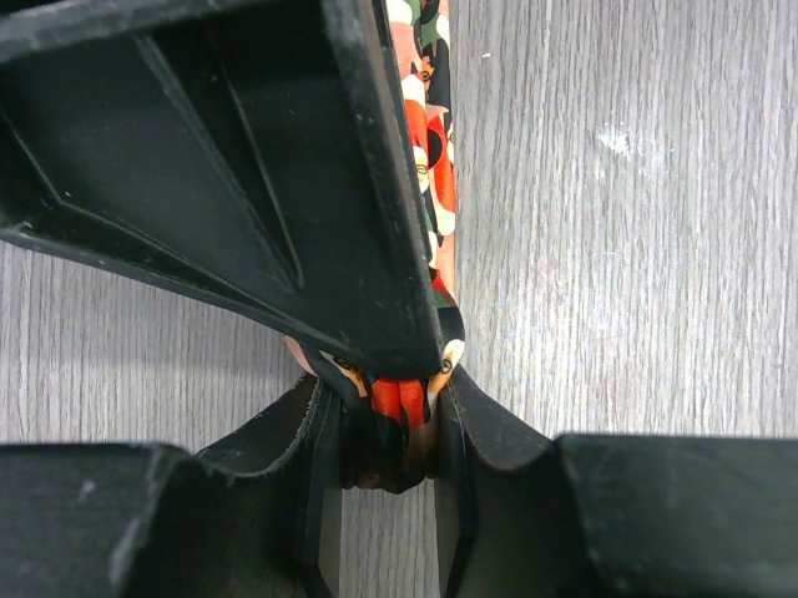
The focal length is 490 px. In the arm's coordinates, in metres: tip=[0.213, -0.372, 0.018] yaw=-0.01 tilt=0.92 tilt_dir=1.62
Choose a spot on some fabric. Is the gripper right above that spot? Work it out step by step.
Fabric: at (389, 414)
Spot straight below the gripper: (389, 361)
Offset right in the image ~ 0.003 m
Offset up in the image ~ -0.009 m
Image right, in the arm's axes = (cos(yaw), sin(yaw)) = (cos(-0.01), sin(-0.01)) = (1.000, -0.010)
Image up, in the arm's axes = (-sin(yaw), cos(yaw)) = (0.010, 1.000)
Move = offset right * image right + offset up * image up = 0.003 * (1.000, -0.010) + (-0.009) * (0.010, 1.000) = (0.003, -0.009) m
Goal = tip + move = (0.213, -0.372) + (0.003, -0.009) = (0.216, -0.381) m
Distance to move = sqrt(0.003**2 + (-0.009)**2) = 0.009 m
Lined up (within 0.02 m)? 0.009 < 0.02, so yes
